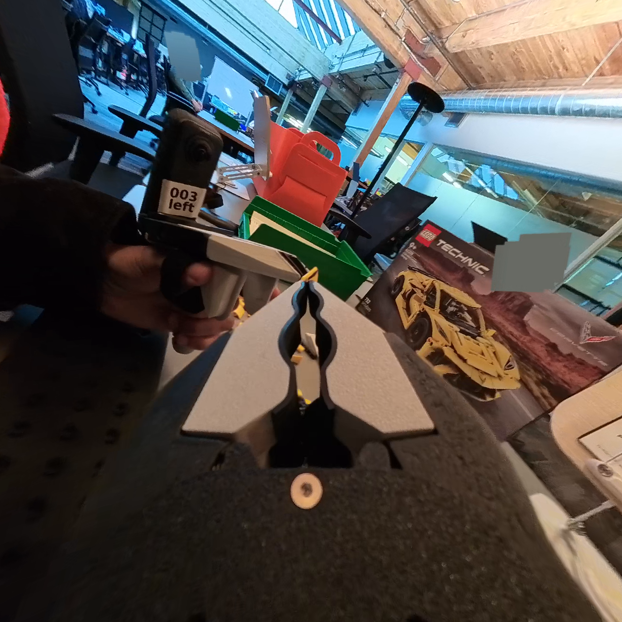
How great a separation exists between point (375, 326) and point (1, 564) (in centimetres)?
20.2

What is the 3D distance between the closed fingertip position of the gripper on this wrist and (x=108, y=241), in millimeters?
173

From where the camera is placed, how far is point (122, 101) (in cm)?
418.2

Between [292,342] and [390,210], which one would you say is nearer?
[292,342]

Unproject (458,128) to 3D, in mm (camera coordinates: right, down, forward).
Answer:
(2769, -3428, 4909)

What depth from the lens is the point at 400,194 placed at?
1.473 meters

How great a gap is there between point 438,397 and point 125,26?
22.835ft

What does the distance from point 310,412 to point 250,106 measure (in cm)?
602.5

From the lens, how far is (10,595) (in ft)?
0.381

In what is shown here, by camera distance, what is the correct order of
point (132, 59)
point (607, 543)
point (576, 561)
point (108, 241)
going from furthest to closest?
point (132, 59) > point (607, 543) > point (576, 561) > point (108, 241)

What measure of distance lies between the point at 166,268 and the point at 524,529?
20.3 centimetres

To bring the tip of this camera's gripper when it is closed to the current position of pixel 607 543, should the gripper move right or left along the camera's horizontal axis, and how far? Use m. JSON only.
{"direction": "right", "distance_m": 0.855}

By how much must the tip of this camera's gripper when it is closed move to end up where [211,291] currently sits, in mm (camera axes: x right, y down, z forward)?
(-68, 2, 29)

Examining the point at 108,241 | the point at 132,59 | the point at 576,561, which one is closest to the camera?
the point at 108,241

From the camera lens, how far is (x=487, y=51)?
3910 millimetres

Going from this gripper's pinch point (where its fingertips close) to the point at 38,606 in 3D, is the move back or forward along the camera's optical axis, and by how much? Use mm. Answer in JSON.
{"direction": "back", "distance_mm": 112}

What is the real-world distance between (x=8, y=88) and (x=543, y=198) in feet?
17.159

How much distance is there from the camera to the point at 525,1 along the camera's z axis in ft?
9.692

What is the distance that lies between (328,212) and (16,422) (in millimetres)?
1106

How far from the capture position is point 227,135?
235.0 centimetres

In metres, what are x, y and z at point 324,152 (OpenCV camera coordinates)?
(0.101, -1.226, 2.017)

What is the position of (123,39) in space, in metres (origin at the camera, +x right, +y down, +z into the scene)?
(-3.054, -4.432, 4.252)

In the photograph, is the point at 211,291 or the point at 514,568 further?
the point at 211,291

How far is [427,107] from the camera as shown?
8.480ft

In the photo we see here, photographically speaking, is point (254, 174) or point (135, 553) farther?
point (254, 174)

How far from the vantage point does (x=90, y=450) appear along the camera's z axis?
170 mm

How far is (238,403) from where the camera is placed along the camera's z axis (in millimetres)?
70
